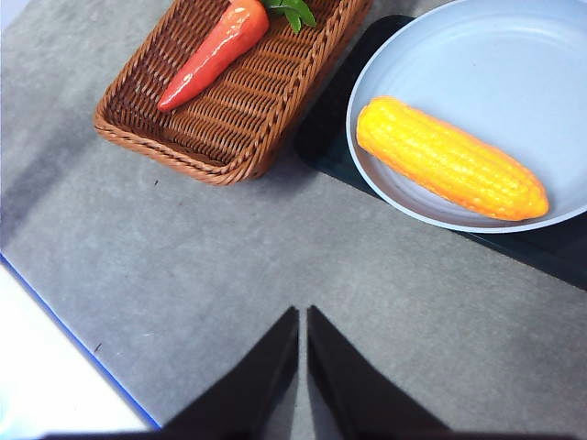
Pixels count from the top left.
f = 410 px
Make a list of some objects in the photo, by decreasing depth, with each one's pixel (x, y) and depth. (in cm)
1. red carrot: [244, 23], 37.8 cm
2. brown wicker basket: [232, 132], 37.2 cm
3. light blue plate: [512, 74], 30.8 cm
4. yellow corn cob: [441, 158], 25.9 cm
5. black tray: [559, 250], 25.3 cm

